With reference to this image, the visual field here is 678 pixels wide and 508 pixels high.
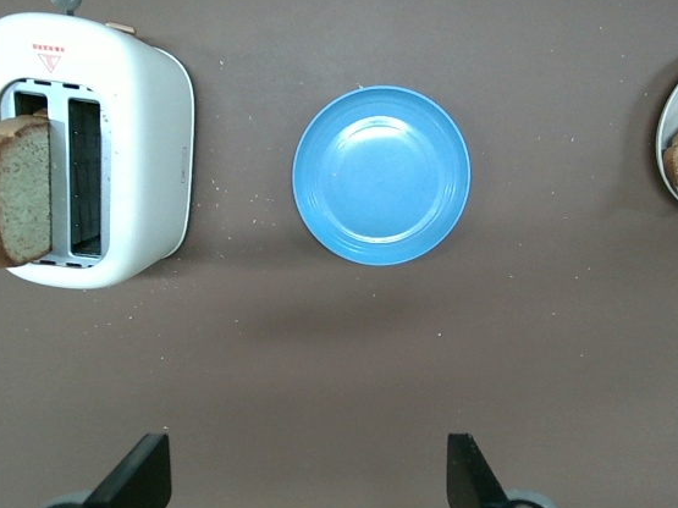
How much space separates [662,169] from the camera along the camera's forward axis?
53.7 centimetres

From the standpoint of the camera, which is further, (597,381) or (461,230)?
(597,381)

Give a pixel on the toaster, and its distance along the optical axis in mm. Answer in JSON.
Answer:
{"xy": [128, 150], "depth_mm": 386}

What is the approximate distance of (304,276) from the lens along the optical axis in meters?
0.58

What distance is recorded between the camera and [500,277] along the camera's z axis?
585mm

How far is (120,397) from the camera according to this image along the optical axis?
2.004 feet

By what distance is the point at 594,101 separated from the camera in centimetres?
54.1

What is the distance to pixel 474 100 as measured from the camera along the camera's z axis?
53.8 cm

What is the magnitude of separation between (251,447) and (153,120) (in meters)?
0.44

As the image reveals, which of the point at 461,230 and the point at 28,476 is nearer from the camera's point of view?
the point at 461,230

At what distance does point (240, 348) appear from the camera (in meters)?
0.60

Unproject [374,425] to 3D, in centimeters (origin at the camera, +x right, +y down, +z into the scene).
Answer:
(4.7, 23.0, 62.8)

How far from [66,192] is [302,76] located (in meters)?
0.27

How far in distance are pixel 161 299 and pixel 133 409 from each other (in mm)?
160

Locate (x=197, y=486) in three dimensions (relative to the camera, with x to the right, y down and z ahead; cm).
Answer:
(-19.6, 32.2, 64.4)

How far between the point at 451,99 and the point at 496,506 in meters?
0.50

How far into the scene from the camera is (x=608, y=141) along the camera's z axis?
0.55m

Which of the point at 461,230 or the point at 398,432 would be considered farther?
the point at 398,432
